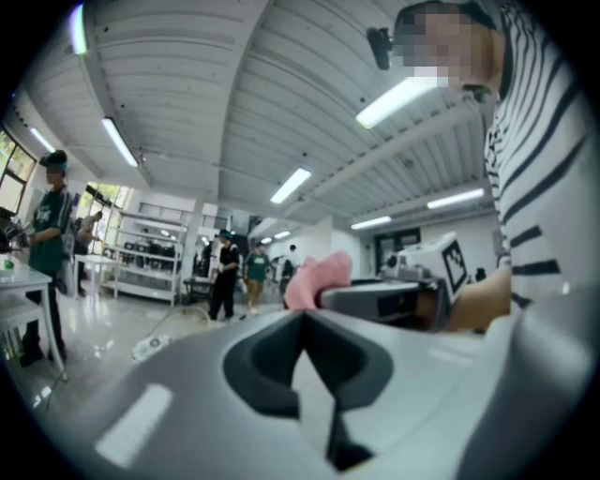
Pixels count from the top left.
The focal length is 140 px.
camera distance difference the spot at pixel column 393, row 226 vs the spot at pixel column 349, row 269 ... 14 feet
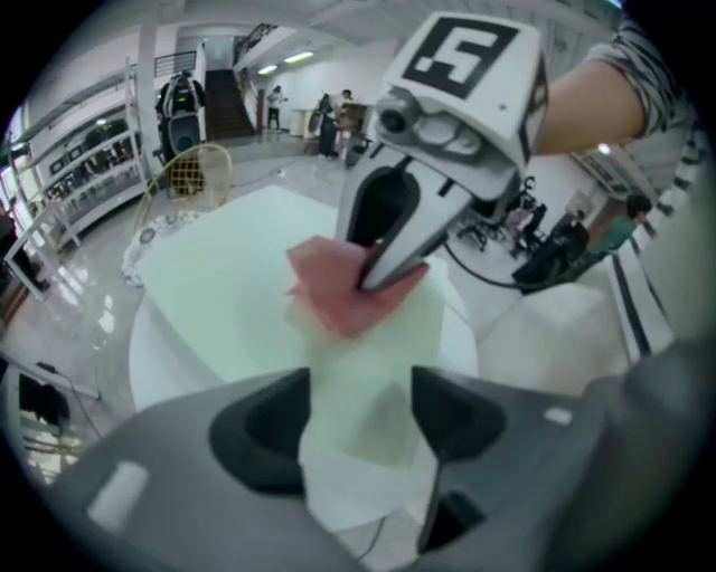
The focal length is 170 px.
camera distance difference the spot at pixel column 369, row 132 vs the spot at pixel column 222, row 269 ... 8 feet
